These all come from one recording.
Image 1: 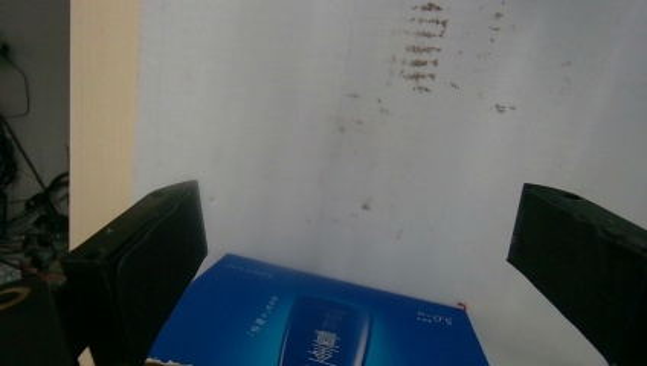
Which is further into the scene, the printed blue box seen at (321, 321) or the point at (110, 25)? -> It's the point at (110, 25).
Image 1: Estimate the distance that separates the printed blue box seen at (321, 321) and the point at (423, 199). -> I get 14.0 cm.
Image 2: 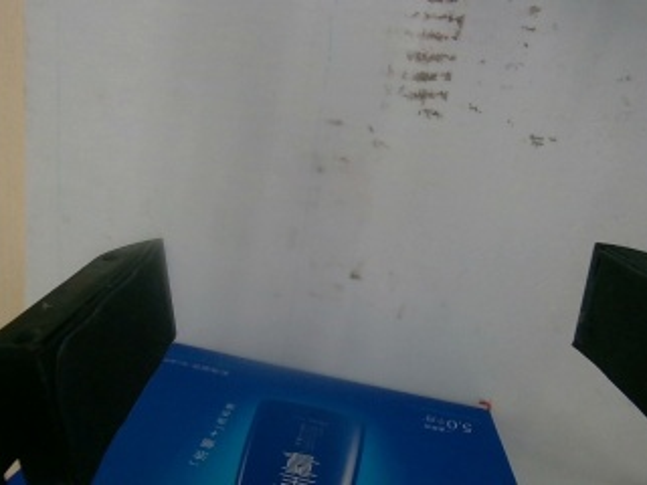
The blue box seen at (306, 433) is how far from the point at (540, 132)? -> They're about 23.0 cm apart.
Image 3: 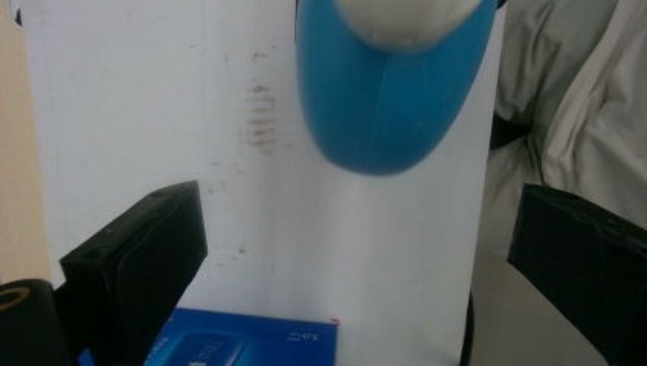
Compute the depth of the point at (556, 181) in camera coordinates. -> The depth is 42.8 cm.
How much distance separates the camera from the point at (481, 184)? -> Looks like 34.1 cm.
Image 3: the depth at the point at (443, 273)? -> Roughly 36.0 cm from the viewpoint.
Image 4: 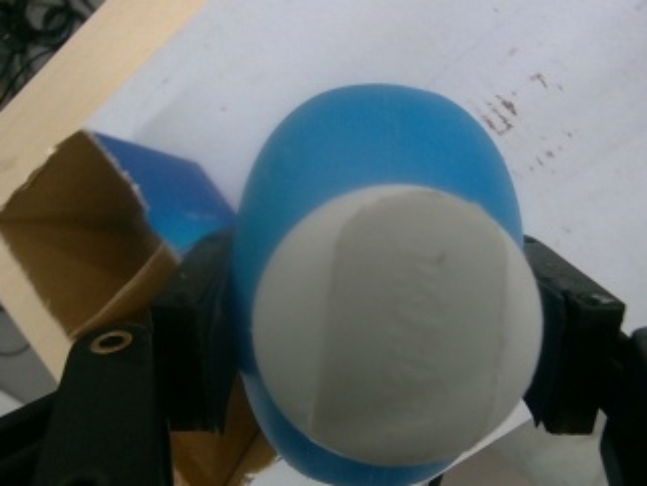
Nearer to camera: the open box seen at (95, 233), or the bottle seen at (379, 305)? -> The bottle, I think.
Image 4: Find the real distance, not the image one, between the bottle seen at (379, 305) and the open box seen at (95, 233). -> Around 38.8 cm, point to point.
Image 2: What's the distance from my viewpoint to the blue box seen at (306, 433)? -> 25.6 cm from the camera.
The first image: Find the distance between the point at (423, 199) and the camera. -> 30.4 cm.
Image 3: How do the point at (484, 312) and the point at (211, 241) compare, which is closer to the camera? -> The point at (211, 241).
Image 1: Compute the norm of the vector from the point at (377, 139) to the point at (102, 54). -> About 30.0 cm apart.
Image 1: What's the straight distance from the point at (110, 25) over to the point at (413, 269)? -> Approximately 39.2 cm.
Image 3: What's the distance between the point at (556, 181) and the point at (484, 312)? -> About 75.7 cm apart.
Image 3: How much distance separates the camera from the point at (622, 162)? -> Roughly 36.0 cm.
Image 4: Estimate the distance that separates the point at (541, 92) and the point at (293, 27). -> 23.1 cm or so.
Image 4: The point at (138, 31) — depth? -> It's roughly 46.4 cm from the lens.
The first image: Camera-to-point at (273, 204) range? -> That's 32.7 cm.
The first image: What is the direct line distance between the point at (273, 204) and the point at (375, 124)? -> That's roughly 12.5 cm.
